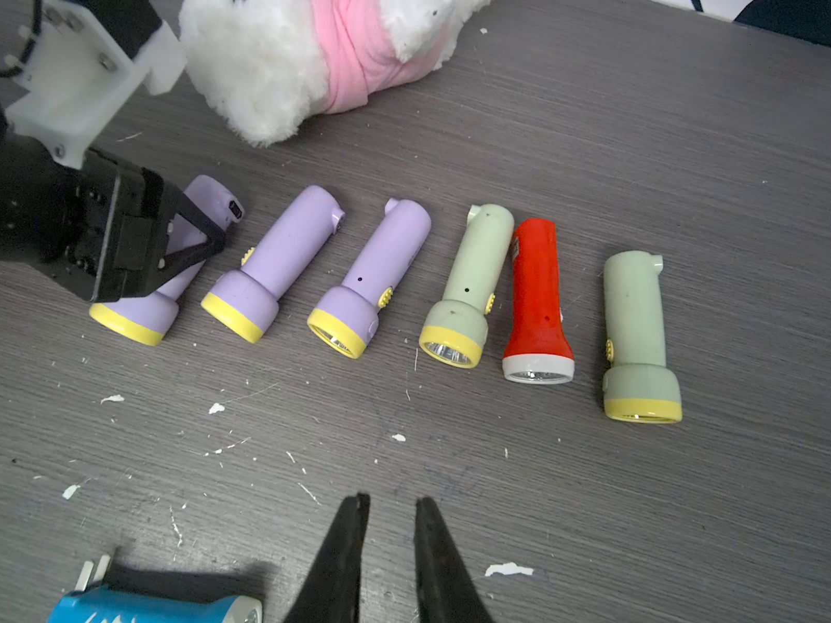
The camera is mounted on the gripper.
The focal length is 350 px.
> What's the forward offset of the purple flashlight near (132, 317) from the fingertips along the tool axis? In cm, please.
14.7
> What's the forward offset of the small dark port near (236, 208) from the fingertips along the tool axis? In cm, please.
22.4
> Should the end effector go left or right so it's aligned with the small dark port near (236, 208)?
left
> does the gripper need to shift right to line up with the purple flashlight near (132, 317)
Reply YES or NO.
NO
